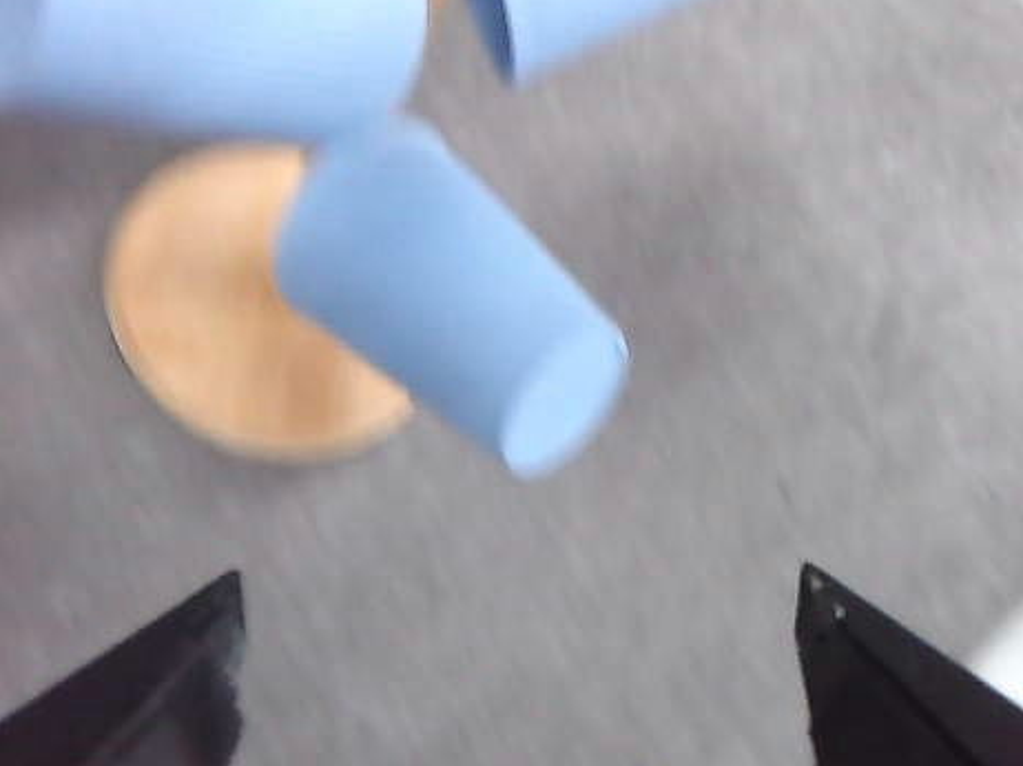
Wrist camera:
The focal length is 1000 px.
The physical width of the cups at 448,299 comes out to 2.7 inches.
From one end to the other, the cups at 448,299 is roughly 5.1 inches.
